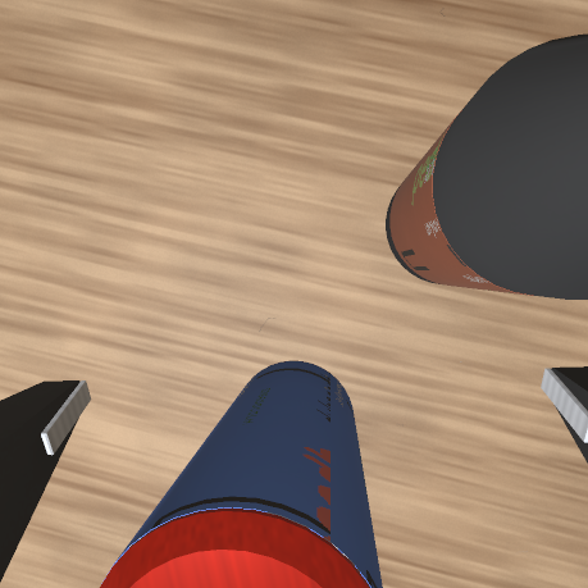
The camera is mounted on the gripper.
Prompt: Distance of the spot at <64, 509> relative to the can at <256, 534>? Reply in plain English.
Response: Measured point to point, the can at <256, 534> and the spot at <64, 509> are 189 mm apart.

Prompt: If you measured straight from the bottle at <543, 176> to the spot at <199, 255> with a ruler, what would you get? Reply in plain English.
Response: The actual distance between the bottle at <543, 176> and the spot at <199, 255> is close to 158 mm.

Prompt: Of the can at <256, 534> and the spot at <294, 311>, which is a longer way from the camera? Reply in plain English.
Response: Of the can at <256, 534> and the spot at <294, 311>, the one with the larger depth is the spot at <294, 311>.

Prompt: Quick one: depth of the bottle at <543, 176>? Reply in plain English.
Response: The distance from the camera to the bottle at <543, 176> comes out to 72 mm.

Prompt: Give the depth of the spot at <347, 319> relative to the camera. Reply in plain English.
Response: The range from the camera to the spot at <347, 319> is 202 mm.

Prompt: the depth at the spot at <199, 255>? Reply in plain English.
Response: From the lens, the spot at <199, 255> is about 206 mm away.

Prompt: Using depth, how far is the spot at <347, 319> from the spot at <256, 69>? Reply in plain English.
Response: In the real scene, the spot at <347, 319> and the spot at <256, 69> are separated by 119 mm, point to point.

